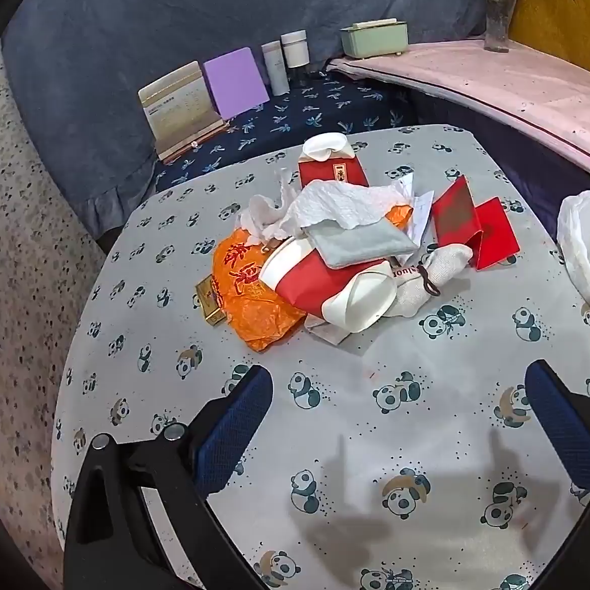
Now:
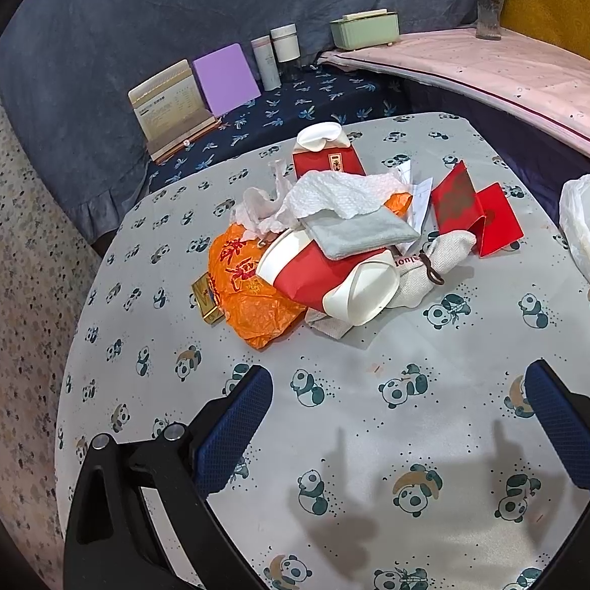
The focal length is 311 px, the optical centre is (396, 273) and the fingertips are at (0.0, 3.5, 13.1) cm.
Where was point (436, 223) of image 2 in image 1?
[435, 235]
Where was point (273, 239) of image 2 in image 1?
[276, 246]
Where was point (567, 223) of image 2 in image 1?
[564, 239]
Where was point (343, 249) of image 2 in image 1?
[344, 258]
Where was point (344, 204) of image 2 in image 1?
[346, 215]
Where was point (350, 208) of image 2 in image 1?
[352, 219]
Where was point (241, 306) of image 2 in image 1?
[243, 310]
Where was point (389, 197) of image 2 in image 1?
[390, 209]
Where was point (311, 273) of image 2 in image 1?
[311, 280]
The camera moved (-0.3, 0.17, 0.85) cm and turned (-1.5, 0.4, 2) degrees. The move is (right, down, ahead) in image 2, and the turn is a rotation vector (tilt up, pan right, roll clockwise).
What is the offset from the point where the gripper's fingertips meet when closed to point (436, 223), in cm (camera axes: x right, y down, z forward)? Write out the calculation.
Same point in image 1: (435, 235)
Lens distortion: small
With the camera's turn undone = (435, 235) rotated by (1.5, -0.4, -2) degrees = (431, 225)
Shift in x = 431 - 436 = -5 px, too small to triangulate
Depth ≈ 31.2 cm
Right of the camera = (x - centre x) * depth / focal length = (436 - 396) * 31.2 / 311 = 4.0 cm
Down from the camera = (y - centre y) * depth / focal length = (223 - 273) * 31.2 / 311 = -5.0 cm
From the fingertips = (right, down, depth) - fingertips = (4.0, -5.0, 31.2) - (0.0, 3.5, 13.1) = (4.0, -8.5, 18.1) cm
Is that point where the fingertips would close? no
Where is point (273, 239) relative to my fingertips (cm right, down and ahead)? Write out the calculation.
Same point in image 1: (276, 246)
Lens distortion: small
With the camera's turn undone = (276, 246) rotated by (1.5, -0.4, -2) degrees = (272, 242)
Shift in y = 242 - 239 = 3 px, too small to triangulate
Depth ≈ 26.2 cm
Right of the camera ≈ -11.0 cm
Down from the camera ≈ -3.1 cm
From the fingertips = (right, down, depth) - fingertips = (-11.0, -3.1, 26.2) - (0.0, 3.5, 13.1) = (-11.0, -6.6, 13.1) cm
Is that point where the fingertips would close? no
